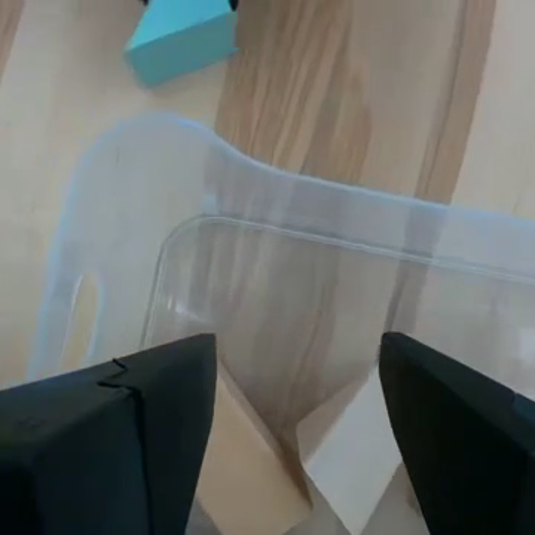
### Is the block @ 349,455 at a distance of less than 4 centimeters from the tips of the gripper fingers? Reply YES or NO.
NO.

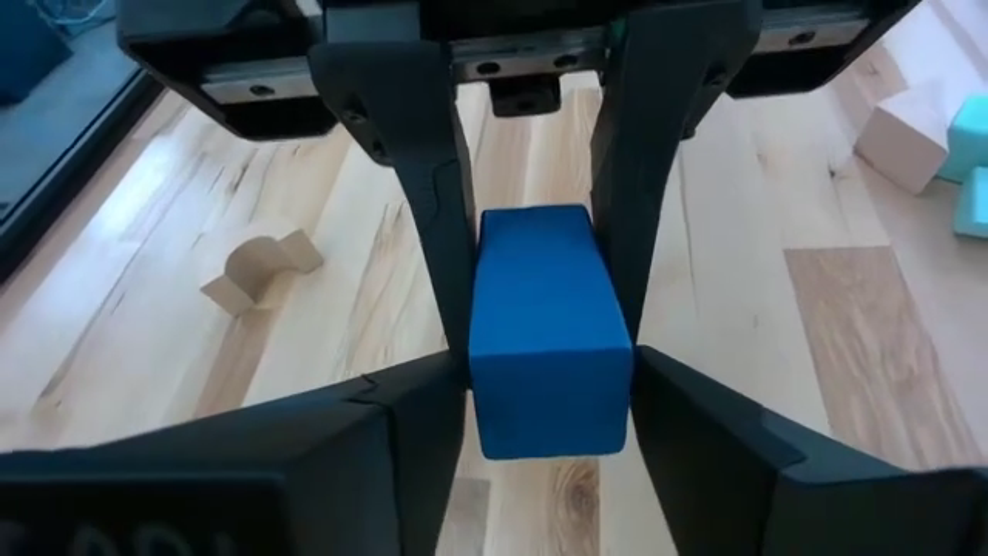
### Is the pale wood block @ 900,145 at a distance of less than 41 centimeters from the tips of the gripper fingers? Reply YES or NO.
YES.

